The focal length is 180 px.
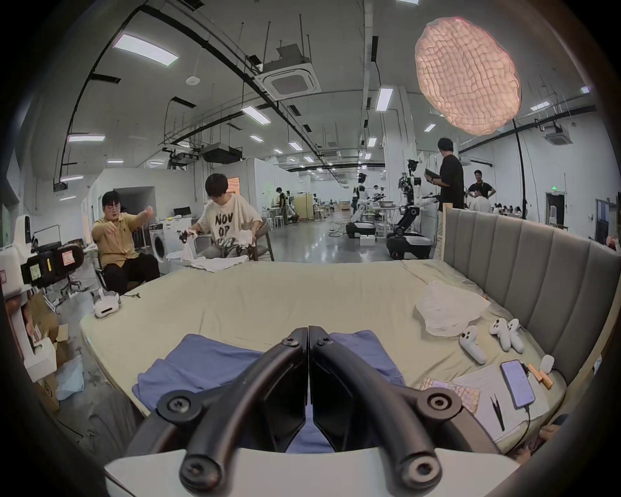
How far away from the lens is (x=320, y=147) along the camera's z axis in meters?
7.683

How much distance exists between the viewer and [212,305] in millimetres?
712

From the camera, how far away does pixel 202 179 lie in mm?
6728

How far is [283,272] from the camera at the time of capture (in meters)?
1.086

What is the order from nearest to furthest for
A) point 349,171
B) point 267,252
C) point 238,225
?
point 238,225 < point 267,252 < point 349,171

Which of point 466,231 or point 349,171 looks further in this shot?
point 349,171

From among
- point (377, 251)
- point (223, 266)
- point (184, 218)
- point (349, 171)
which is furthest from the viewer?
point (349, 171)

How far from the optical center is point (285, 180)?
7.631 metres

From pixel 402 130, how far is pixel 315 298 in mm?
6568

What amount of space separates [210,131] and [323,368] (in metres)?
8.472

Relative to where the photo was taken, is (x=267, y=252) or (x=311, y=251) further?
(x=311, y=251)

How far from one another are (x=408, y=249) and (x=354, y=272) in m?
1.842

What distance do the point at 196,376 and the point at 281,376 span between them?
489 millimetres

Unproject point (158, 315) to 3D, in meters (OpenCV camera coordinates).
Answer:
(-0.677, 0.296, 0.596)

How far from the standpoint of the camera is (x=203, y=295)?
0.802 metres

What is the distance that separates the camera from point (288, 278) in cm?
99.0

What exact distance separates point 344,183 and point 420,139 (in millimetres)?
3719

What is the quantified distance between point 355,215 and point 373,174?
3.726 meters

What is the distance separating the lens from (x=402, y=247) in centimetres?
248.0

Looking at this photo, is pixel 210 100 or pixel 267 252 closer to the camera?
pixel 267 252

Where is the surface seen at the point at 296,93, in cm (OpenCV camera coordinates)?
(-29.1, -321.5, 291.9)

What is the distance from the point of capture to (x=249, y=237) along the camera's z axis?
161.1 centimetres

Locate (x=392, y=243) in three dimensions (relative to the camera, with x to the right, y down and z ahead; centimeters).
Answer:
(123.4, -7.7, 259.4)
